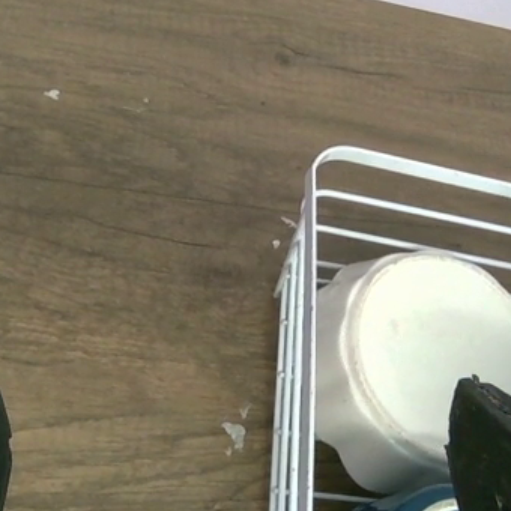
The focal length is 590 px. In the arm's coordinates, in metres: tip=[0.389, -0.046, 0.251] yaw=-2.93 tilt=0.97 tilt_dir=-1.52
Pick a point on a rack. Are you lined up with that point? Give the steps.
Rack: at (304, 260)
Going straight down, the gripper lands at: (124, 504)
Error right in the image: about 0.064 m
Error up in the image: about 0.092 m
Image right, in the arm's axes = (cos(yaw), sin(yaw)) = (cos(-2.93), sin(-2.93)) = (-0.978, -0.210)
Image up, in the arm's axes = (-sin(yaw), cos(yaw)) = (0.210, -0.978)
Move = error right * image right + error up * image up = 0.064 * (-0.978, -0.210) + 0.092 * (0.210, -0.978) = (-0.043, -0.103) m
New position = tip + move = (0.389, -0.046) + (-0.043, -0.103) = (0.346, -0.149) m
Distance to move = sqrt((-0.043)^2 + (-0.103)^2) = 0.112 m
Lined up (within 0.02 m)? 0.112 >= 0.02, so no
